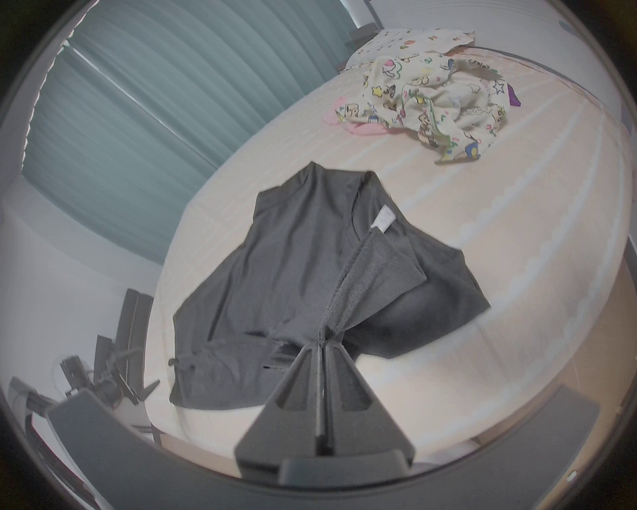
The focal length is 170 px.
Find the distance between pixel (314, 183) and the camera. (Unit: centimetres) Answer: 29.2
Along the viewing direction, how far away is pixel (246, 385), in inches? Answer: 7.7
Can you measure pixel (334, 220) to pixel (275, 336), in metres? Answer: 0.172
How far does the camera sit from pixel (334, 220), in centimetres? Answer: 23.7
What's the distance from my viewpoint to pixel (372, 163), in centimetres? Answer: 26.5
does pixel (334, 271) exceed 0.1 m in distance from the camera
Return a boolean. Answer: true
